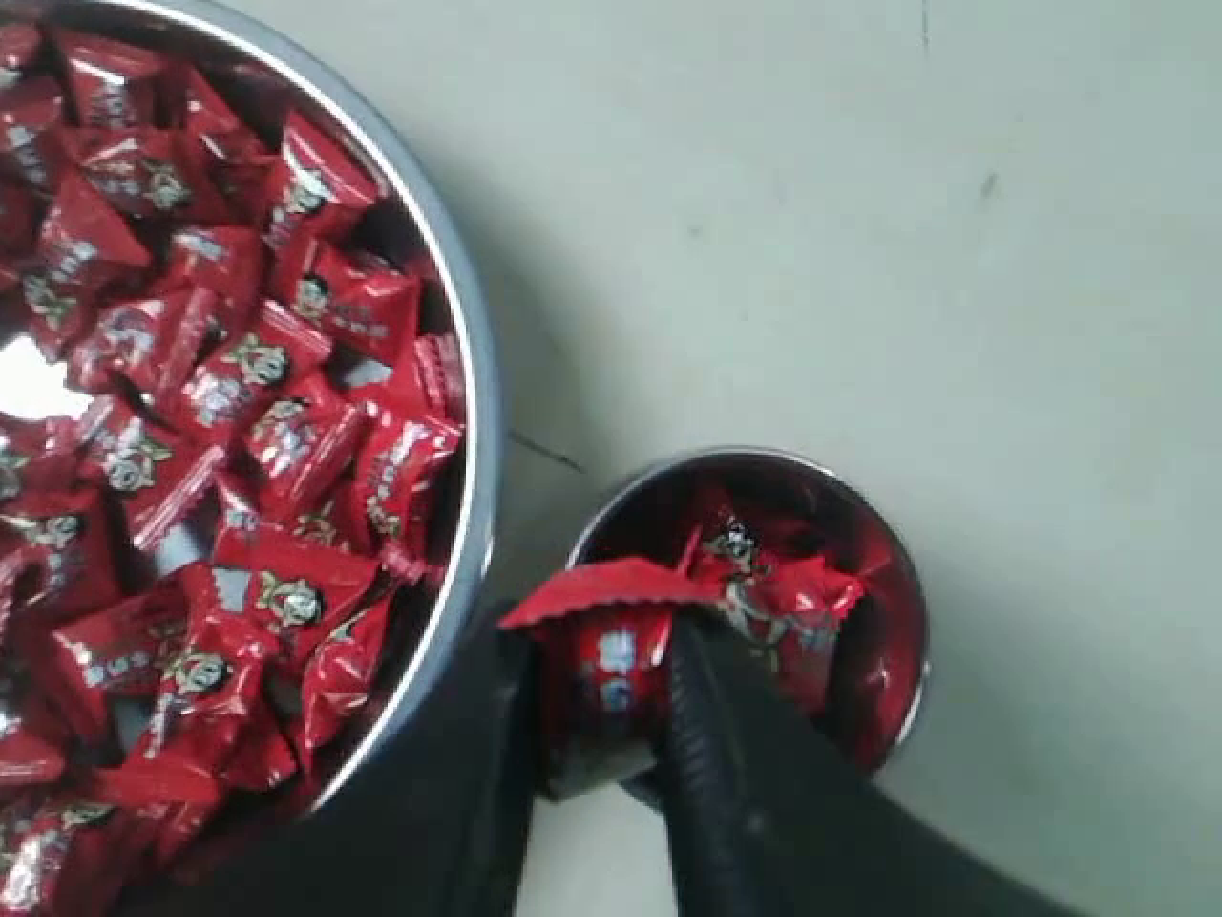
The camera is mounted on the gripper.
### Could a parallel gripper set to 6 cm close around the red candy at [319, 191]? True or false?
True.

